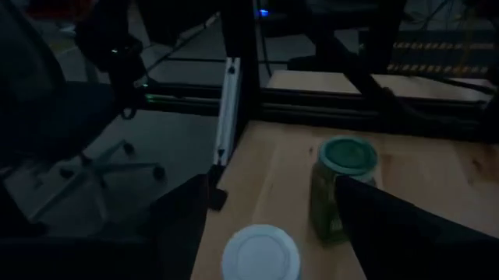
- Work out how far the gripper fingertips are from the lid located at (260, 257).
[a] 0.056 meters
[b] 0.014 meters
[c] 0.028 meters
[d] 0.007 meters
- a
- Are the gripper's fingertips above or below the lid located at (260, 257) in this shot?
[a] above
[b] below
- a
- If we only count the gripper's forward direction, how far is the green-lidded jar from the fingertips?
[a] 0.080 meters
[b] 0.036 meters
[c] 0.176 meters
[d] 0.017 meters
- a
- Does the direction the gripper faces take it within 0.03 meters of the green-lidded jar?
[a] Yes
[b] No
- b
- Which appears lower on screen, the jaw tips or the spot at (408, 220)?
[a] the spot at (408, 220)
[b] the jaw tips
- a
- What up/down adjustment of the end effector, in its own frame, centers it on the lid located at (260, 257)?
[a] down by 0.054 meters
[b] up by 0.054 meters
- a
